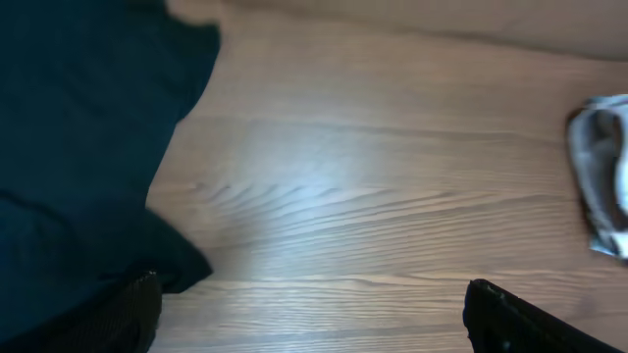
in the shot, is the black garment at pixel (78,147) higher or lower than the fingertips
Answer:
Higher.
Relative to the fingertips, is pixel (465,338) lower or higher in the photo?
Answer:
Lower.
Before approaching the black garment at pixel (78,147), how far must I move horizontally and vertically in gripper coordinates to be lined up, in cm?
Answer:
26.9 centimetres to the left, 5.6 centimetres down.
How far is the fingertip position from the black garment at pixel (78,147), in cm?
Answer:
38.3 centimetres.
